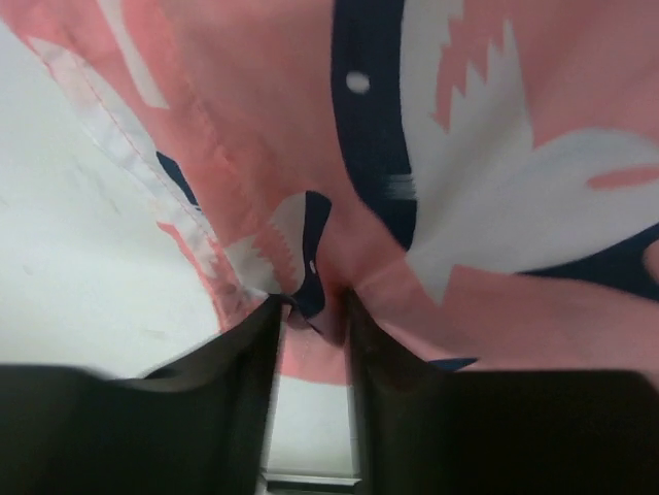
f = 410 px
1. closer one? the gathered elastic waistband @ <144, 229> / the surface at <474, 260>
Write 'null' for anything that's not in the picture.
null
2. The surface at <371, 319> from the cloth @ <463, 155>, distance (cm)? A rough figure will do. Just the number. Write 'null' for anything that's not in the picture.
5
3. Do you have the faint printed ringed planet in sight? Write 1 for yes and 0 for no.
0
